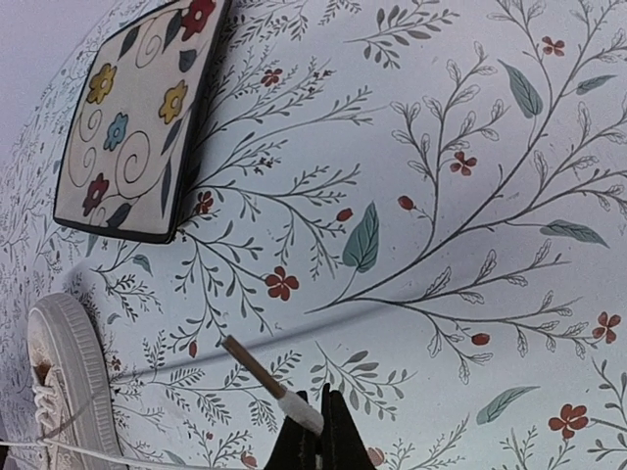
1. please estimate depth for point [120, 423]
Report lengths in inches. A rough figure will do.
9 in.
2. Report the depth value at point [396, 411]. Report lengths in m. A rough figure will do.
0.14 m.
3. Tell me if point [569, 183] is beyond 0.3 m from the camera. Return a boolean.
False
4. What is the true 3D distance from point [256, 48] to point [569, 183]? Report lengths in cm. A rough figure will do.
20 cm.
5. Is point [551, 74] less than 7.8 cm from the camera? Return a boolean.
False
